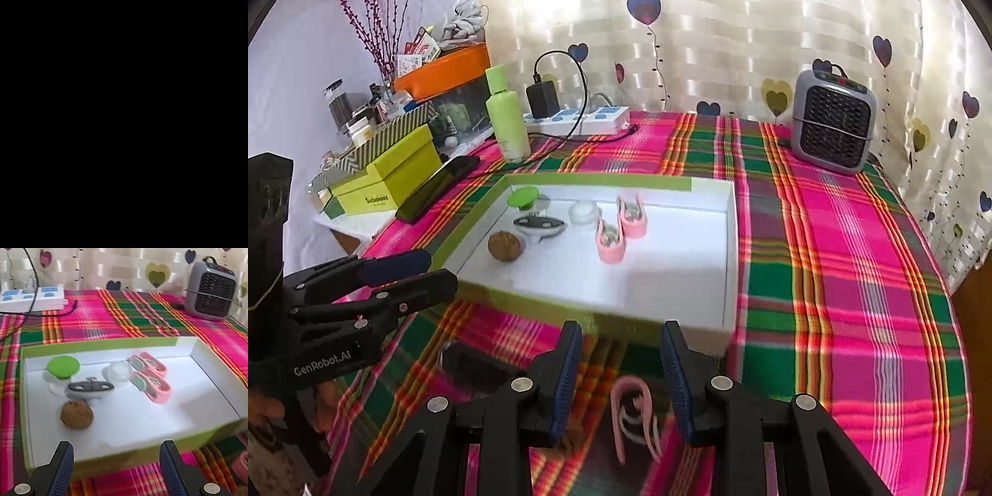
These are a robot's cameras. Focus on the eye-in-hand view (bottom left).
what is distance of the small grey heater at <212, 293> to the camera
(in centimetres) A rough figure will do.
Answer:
About 43cm
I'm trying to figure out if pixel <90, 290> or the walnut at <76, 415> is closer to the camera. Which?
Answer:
The walnut at <76, 415>
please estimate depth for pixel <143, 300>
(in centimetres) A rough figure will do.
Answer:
About 51cm
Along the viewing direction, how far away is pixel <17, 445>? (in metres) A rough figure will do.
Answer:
About 0.17m
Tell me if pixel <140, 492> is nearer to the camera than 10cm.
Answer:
Nope
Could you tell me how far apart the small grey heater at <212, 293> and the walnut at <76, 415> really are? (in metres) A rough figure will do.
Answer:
About 0.40m
